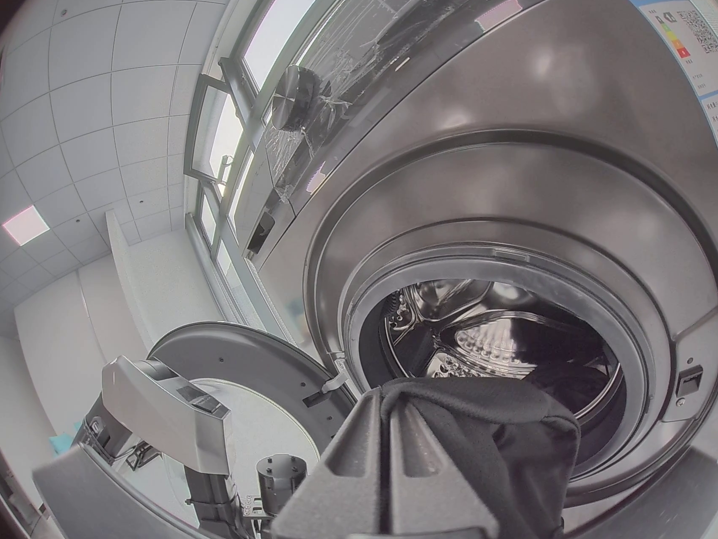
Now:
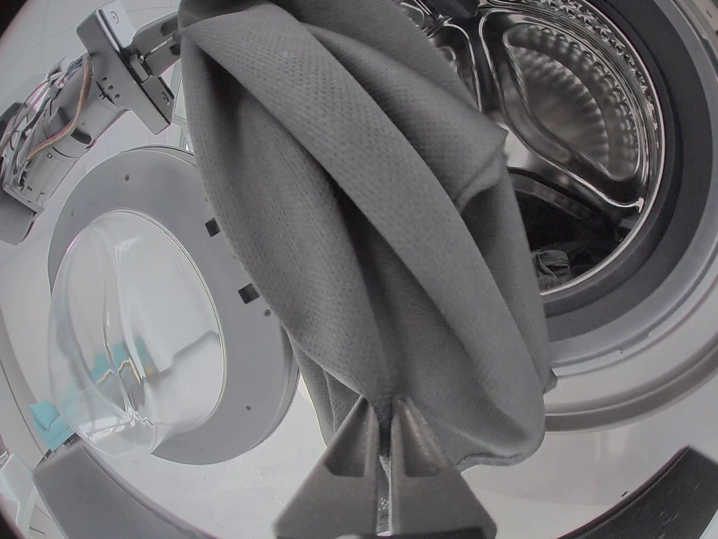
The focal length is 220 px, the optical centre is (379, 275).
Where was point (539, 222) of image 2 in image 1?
[541, 336]
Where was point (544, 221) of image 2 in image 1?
[544, 336]
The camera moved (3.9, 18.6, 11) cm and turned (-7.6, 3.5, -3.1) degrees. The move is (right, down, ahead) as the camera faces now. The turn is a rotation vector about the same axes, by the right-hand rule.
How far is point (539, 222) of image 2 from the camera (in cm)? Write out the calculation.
Same point in image 1: (541, 336)
Lens distortion: too large to triangulate
Depth: about 32.0 cm
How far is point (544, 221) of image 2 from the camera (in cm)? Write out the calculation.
Same point in image 1: (544, 336)
Lens distortion: too large to triangulate
Depth: about 31.4 cm
